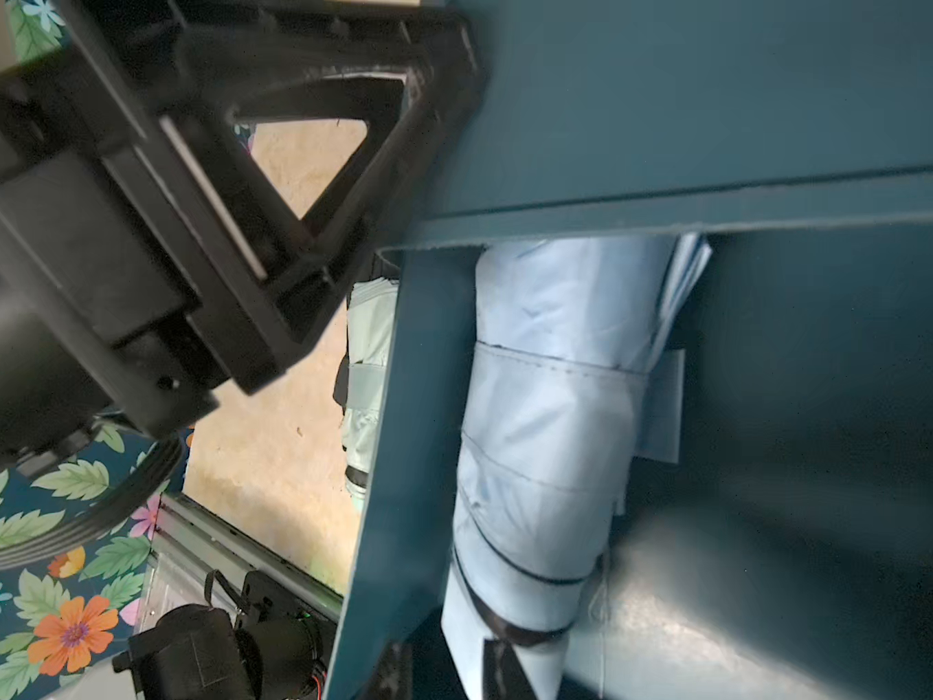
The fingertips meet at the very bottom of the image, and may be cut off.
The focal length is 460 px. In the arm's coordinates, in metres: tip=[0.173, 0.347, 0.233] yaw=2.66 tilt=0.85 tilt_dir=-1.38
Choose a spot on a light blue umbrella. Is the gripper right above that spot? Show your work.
Light blue umbrella: pixel (544, 442)
Spot straight below the gripper: (502, 629)
Error right in the image ~ 0.016 m
Error up in the image ~ 0.045 m
Image right, in the arm's axes = (cos(yaw), sin(yaw)) = (cos(2.66), sin(2.66)) = (-0.886, 0.463)
Image up, in the arm's axes = (-sin(yaw), cos(yaw)) = (-0.463, -0.886)
Move = error right * image right + error up * image up = 0.016 * (-0.886, 0.463) + 0.045 * (-0.463, -0.886) = (-0.035, -0.032) m
Target = tip + move = (0.173, 0.347) + (-0.035, -0.032) = (0.138, 0.315) m
Distance to move = sqrt((-0.035)**2 + (-0.032)**2) = 0.047 m
Lined up (within 0.02 m)? 0.047 >= 0.02, so no
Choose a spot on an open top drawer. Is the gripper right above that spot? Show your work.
Open top drawer: pixel (395, 428)
Spot straight below the gripper: (502, 629)
Error right in the image ~ -0.028 m
Error up in the image ~ 0.050 m
Image right, in the arm's axes = (cos(yaw), sin(yaw)) = (cos(2.66), sin(2.66)) = (-0.886, 0.463)
Image up, in the arm's axes = (-sin(yaw), cos(yaw)) = (-0.463, -0.886)
Move = error right * image right + error up * image up = -0.028 * (-0.886, 0.463) + 0.050 * (-0.463, -0.886) = (0.002, -0.057) m
Target = tip + move = (0.173, 0.347) + (0.002, -0.057) = (0.175, 0.290) m
Distance to move = sqrt(0.002**2 + (-0.057)**2) = 0.057 m
Lined up (within 0.02 m)? 0.057 >= 0.02, so no
